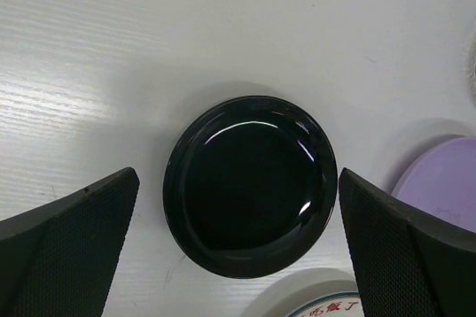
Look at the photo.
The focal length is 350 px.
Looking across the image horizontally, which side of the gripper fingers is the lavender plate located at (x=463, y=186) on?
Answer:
right
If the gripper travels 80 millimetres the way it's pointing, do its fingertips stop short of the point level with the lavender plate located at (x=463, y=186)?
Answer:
Yes.
